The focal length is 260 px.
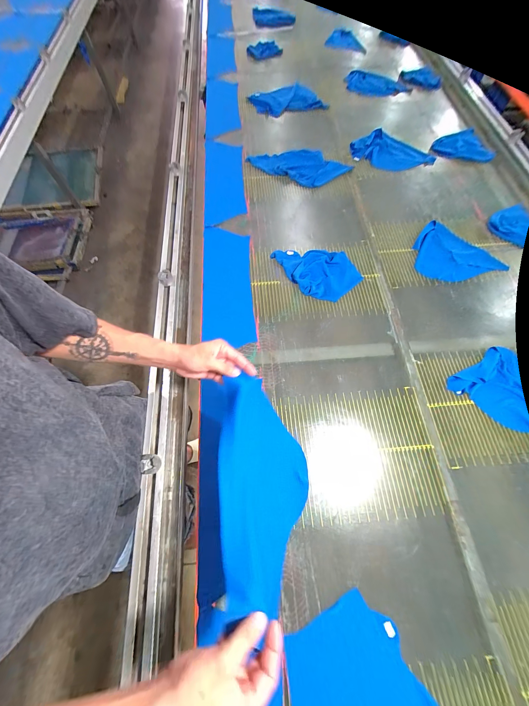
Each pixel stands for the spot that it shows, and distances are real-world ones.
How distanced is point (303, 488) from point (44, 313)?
56.5cm

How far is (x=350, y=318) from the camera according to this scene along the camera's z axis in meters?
0.759

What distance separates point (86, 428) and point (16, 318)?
157mm

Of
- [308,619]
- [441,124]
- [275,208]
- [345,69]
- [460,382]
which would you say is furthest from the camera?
[345,69]

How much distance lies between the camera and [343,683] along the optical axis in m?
0.487

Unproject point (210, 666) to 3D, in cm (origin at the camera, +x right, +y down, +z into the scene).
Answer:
(-5.7, 33.4, 27.7)

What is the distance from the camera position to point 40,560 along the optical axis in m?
0.263

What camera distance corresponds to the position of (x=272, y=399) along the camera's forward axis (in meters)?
0.659

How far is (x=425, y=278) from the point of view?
813 millimetres

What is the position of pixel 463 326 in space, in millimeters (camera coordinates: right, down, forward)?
(584, -79, 763)

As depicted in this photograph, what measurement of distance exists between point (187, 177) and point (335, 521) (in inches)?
48.56

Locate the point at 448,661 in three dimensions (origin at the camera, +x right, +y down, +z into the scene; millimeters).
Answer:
(329, 553, 466)

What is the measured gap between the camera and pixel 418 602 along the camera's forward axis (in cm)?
50.6

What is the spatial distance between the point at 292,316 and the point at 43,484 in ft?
2.107

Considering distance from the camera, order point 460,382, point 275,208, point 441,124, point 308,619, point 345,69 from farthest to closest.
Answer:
1. point 345,69
2. point 441,124
3. point 275,208
4. point 460,382
5. point 308,619

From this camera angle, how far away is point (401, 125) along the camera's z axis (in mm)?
1309

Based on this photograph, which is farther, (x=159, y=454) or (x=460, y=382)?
(x=460, y=382)

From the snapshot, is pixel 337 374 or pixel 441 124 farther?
pixel 441 124

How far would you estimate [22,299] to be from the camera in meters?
0.304

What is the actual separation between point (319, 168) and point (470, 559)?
1284 millimetres

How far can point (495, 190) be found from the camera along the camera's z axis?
3.174 ft

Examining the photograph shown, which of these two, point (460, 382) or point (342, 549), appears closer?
point (342, 549)

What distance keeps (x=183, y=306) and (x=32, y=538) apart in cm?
62.5
